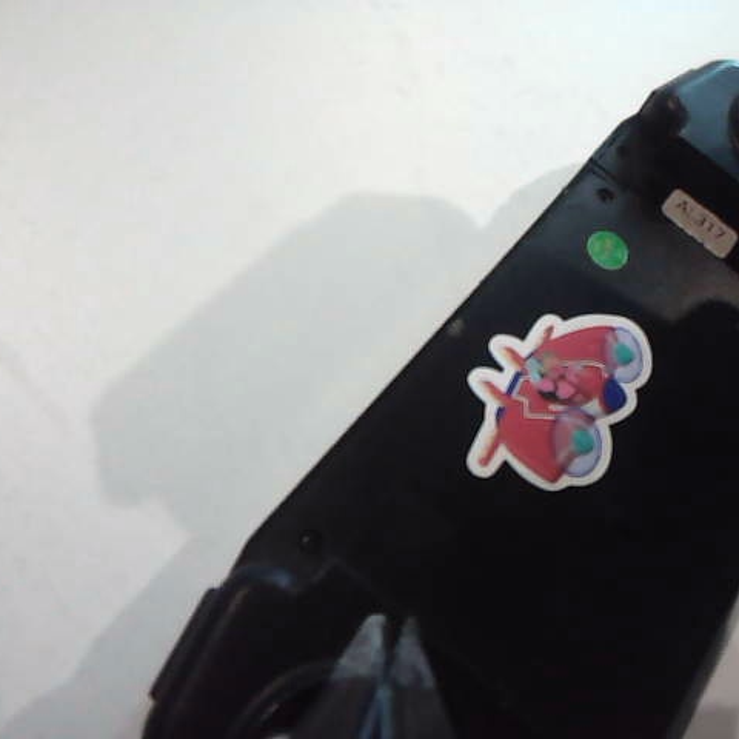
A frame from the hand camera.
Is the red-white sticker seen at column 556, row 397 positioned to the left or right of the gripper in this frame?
right

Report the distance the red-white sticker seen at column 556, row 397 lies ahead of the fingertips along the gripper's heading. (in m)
0.056

